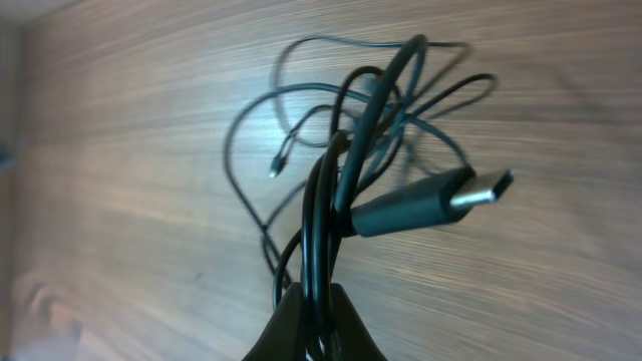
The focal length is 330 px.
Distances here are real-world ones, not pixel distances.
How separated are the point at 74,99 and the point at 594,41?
783mm

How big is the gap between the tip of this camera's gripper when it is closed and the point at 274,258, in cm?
29.9

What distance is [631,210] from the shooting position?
8.95 inches

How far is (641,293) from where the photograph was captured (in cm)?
22.5

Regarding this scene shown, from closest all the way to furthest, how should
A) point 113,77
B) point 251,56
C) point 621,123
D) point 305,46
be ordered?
point 621,123 < point 305,46 < point 251,56 < point 113,77

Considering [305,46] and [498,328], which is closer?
[498,328]

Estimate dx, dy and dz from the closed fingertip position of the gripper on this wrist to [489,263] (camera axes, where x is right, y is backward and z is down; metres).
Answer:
(0.144, -0.177, 0.035)

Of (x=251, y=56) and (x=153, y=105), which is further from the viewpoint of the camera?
(x=153, y=105)

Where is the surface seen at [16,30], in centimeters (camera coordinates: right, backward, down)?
(-68.9, -73.9, -34.1)

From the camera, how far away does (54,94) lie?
2.201 ft

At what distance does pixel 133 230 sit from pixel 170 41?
30.1cm

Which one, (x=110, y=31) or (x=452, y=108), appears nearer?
(x=452, y=108)

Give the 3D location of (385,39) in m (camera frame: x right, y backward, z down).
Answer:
(0.066, -0.317, -0.137)

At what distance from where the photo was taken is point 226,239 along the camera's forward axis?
0.422 m

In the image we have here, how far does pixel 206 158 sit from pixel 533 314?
1.298ft

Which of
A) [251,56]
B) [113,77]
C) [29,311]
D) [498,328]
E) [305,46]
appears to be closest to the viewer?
[498,328]

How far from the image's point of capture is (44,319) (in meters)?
0.688

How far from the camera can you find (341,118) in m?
0.340

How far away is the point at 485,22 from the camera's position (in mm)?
274

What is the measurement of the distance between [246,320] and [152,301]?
0.628ft

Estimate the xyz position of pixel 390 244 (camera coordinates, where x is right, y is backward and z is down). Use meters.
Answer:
(0.070, -0.314, 0.062)

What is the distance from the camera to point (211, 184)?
0.436 meters

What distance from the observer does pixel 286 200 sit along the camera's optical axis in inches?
14.75

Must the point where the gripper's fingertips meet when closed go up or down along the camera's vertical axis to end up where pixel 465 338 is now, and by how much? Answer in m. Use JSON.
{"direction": "down", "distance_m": 0.103}

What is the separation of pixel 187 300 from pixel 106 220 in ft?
0.772

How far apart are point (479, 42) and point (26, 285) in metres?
0.991

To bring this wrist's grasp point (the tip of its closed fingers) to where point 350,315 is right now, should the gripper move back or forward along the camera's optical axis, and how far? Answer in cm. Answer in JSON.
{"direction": "back", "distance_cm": 2.3}
